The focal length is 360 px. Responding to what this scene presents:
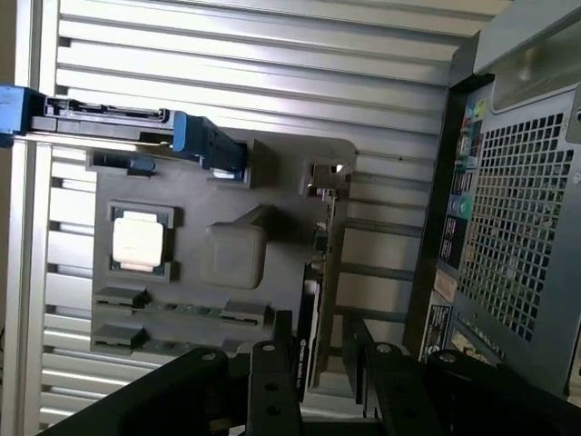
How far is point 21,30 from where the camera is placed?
0.304 metres

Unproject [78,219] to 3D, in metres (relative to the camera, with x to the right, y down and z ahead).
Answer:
(-0.191, -0.003, 0.320)

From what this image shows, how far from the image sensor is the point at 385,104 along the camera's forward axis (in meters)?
0.299

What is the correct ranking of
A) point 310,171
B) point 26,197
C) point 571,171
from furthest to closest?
point 26,197, point 310,171, point 571,171

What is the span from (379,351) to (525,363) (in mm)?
109

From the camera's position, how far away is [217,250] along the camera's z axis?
6.57 inches

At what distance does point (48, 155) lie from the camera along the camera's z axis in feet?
1.034

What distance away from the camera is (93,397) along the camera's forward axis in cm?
34.1

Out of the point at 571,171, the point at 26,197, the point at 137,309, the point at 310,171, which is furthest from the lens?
the point at 26,197

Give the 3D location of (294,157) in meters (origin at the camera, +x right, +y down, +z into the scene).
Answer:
(0.004, -0.054, 0.300)

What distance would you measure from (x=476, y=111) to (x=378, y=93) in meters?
0.078

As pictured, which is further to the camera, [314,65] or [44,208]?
[44,208]

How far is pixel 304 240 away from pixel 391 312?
0.102 m

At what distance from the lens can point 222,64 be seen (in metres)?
0.302

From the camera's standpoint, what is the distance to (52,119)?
0.152 meters

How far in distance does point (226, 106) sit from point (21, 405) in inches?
13.78

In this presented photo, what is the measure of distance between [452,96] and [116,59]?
28.1cm

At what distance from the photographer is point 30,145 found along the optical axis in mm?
316

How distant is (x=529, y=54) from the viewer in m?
0.227

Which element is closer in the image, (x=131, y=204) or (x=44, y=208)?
(x=131, y=204)

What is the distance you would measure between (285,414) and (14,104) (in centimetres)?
16.3

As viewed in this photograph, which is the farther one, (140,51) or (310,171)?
(140,51)

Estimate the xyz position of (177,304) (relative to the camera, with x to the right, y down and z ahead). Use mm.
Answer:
(-99, 73, 315)
